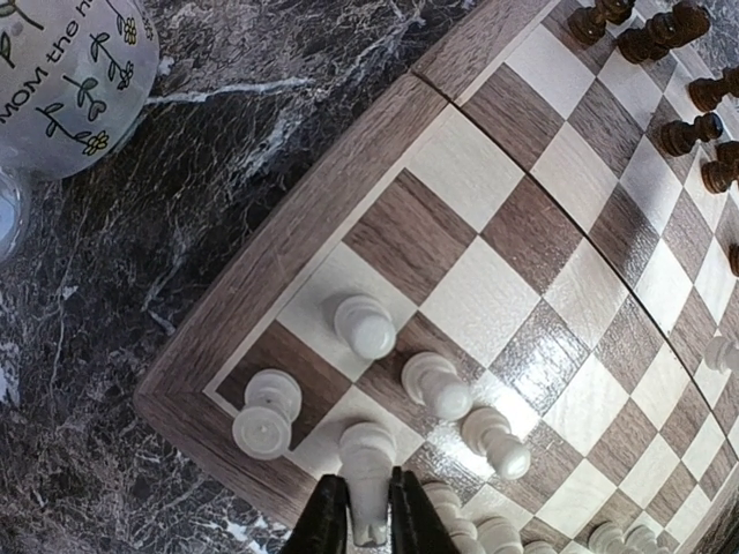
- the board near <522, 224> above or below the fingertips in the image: Above
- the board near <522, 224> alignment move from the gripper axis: Right by 50 millimetres, then up by 54 millimetres
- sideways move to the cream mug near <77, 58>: Left by 81 millimetres
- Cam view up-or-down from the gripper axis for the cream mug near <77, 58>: Up
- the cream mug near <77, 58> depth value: 79 millimetres
